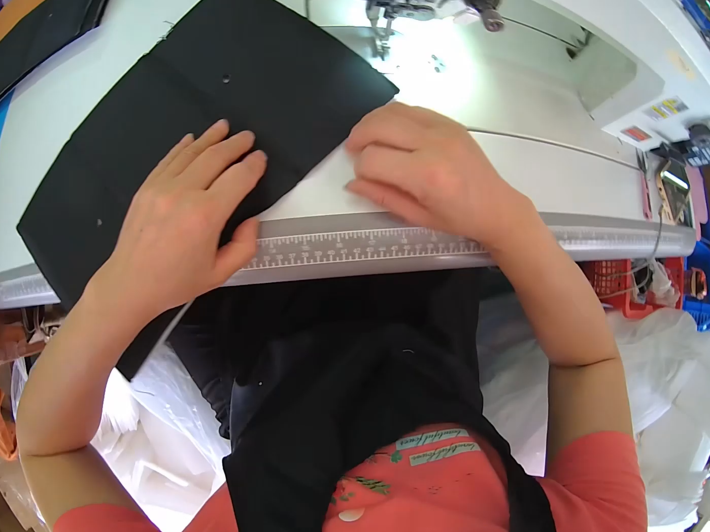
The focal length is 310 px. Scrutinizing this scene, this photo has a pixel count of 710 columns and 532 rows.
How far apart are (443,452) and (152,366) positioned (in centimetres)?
48.4

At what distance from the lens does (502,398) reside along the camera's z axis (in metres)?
0.47

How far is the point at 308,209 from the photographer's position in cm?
22.5

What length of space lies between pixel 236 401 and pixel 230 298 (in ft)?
0.52

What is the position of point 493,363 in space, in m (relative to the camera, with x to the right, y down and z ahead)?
(0.278, 0.188, 0.555)

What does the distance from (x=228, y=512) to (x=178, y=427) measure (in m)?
0.35

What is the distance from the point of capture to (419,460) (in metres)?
0.21

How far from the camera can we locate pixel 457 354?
41.9 cm

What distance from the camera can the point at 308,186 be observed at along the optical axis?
22.8 cm

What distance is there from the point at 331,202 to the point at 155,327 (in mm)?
170

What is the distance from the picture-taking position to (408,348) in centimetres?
37.8

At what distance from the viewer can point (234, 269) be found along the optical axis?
200 mm

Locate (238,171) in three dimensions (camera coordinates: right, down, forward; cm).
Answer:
(-7.4, -6.3, 18.7)

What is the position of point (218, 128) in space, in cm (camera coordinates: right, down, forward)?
(-10.2, -10.8, 20.6)

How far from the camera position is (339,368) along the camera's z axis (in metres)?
0.31

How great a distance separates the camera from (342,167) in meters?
0.23

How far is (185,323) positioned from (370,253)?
0.41 m
